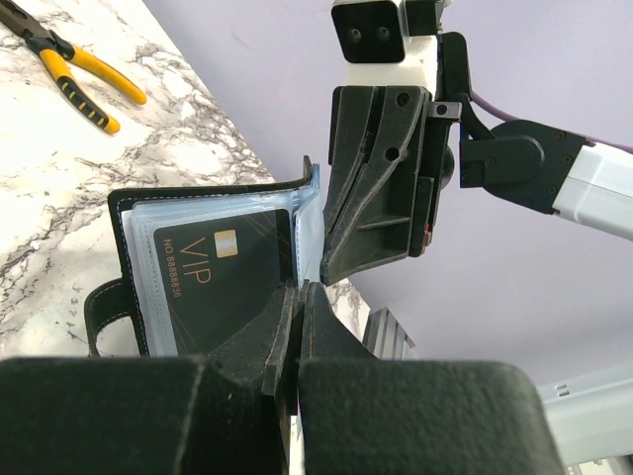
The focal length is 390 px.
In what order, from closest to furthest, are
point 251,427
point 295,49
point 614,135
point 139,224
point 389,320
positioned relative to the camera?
point 251,427 < point 139,224 < point 614,135 < point 295,49 < point 389,320

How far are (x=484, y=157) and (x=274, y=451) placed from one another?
26.1 cm

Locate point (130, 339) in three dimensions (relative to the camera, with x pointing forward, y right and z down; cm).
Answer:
(27.3, -13.5, 6.9)

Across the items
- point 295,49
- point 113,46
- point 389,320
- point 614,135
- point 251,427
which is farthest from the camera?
point 389,320

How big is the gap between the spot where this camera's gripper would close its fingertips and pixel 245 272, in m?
0.031

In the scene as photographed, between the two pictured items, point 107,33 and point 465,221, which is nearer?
point 107,33

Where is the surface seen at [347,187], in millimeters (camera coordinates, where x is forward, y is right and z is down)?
(211, 15, -30)

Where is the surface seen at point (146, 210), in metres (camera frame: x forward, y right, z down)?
(0.147, -0.066, -0.012)

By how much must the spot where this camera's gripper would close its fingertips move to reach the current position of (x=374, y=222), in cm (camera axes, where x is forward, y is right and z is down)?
(6.7, 3.7, -3.0)

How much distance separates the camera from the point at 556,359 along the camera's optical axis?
0.633m

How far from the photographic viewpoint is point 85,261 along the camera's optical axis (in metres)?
0.277

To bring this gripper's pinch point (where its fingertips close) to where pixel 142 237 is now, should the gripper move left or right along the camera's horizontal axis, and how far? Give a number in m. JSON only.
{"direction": "left", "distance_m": 0.062}

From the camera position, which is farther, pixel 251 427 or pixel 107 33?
pixel 107 33

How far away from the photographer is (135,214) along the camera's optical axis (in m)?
0.146

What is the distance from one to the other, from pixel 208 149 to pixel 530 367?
61.8cm

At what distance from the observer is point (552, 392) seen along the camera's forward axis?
0.351 m

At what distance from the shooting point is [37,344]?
0.225 m

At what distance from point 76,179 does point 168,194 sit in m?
0.209

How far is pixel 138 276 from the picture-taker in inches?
6.10

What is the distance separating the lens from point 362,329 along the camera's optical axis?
58.5cm

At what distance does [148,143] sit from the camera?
0.399 metres

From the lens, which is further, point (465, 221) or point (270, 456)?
point (465, 221)

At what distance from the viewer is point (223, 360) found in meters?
0.074

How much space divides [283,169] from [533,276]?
422 millimetres

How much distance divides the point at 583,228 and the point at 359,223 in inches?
19.20

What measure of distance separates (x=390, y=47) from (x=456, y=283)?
482 mm

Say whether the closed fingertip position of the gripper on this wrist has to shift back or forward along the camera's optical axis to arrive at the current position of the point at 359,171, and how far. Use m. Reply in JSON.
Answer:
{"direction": "forward", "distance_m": 0.067}
